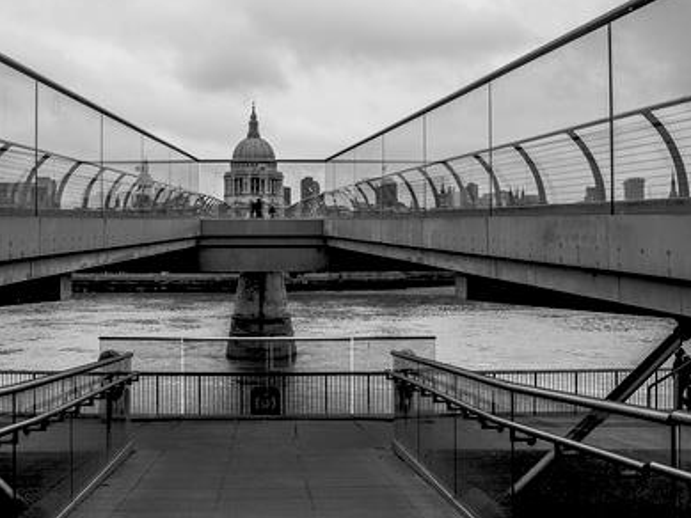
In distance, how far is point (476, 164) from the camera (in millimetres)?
7300

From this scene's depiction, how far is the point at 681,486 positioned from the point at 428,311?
5041 cm

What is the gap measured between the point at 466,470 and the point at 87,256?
4.96m

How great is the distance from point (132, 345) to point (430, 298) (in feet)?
172

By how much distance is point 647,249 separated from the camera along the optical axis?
169 inches

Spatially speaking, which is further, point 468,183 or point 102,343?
point 102,343

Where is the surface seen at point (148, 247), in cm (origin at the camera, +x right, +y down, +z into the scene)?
(-325, -19, 1237)

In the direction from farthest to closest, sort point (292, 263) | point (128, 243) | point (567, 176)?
1. point (292, 263)
2. point (128, 243)
3. point (567, 176)

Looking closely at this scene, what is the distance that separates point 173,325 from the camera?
46.2 meters

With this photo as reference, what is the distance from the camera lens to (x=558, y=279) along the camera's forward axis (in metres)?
5.72

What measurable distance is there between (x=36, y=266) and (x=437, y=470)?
4083 mm

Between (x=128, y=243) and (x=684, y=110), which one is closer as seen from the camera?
(x=684, y=110)

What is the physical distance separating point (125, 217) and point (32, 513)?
17.2 ft

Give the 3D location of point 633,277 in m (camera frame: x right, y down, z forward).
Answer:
(1.67, 0.10, 4.66)

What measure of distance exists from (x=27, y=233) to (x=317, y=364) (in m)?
11.7

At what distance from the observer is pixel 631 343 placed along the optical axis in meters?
38.8

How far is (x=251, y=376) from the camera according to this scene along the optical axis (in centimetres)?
1250

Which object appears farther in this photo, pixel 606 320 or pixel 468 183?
pixel 606 320

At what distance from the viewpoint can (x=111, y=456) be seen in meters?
7.66

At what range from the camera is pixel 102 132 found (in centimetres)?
908

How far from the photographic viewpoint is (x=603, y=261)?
479 centimetres

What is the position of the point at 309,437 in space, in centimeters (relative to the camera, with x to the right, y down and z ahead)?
(-45, 218, 946)

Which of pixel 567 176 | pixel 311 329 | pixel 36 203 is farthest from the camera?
pixel 311 329
